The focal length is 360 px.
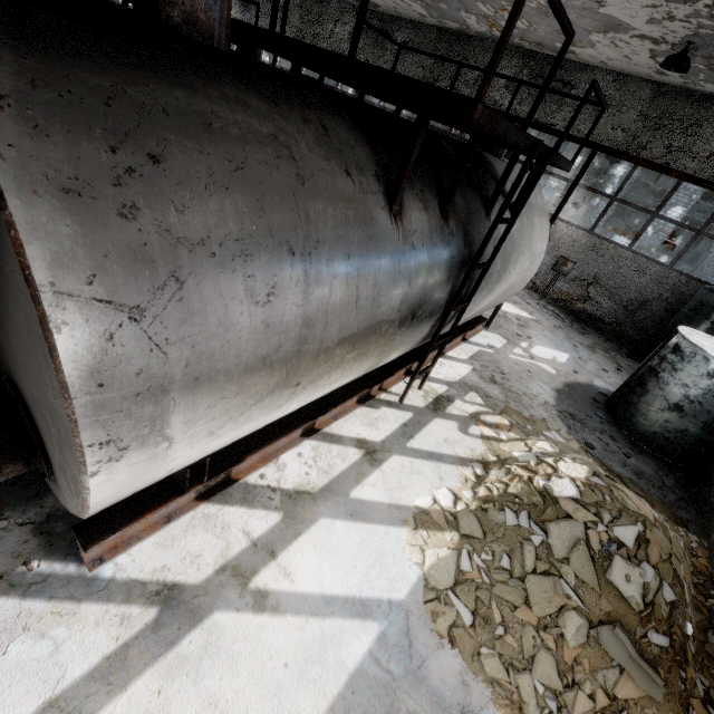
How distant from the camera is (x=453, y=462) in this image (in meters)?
5.33

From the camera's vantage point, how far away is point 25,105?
55.9 inches

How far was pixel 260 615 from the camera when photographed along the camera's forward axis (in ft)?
10.2

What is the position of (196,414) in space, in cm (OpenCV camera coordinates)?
(-101, 36, 225)

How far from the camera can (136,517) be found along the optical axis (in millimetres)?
3080

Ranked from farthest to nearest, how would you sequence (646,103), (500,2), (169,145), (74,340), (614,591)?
(646,103), (500,2), (614,591), (169,145), (74,340)

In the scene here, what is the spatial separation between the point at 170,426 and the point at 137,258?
99cm

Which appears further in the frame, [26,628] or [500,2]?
[500,2]

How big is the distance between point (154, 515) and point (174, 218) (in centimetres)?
286

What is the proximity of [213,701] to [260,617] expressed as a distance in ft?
1.94

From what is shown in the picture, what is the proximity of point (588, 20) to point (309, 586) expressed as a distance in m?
12.9

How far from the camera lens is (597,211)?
31.0m

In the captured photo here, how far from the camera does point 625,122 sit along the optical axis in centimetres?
1127

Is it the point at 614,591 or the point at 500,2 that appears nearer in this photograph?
the point at 614,591

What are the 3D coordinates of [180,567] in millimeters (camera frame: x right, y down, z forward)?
(-1592, 1894, 3215)

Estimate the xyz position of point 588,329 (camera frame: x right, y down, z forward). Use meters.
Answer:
(8.12, -0.96, 12.52)

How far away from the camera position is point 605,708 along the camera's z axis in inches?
130

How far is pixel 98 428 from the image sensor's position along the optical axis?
178cm

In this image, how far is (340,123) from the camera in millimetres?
3027

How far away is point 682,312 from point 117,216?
559 inches

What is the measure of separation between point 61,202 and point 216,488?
317 centimetres

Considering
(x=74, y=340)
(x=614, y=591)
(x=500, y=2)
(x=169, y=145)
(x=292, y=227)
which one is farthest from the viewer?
(x=500, y=2)

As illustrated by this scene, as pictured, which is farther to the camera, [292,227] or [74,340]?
[292,227]
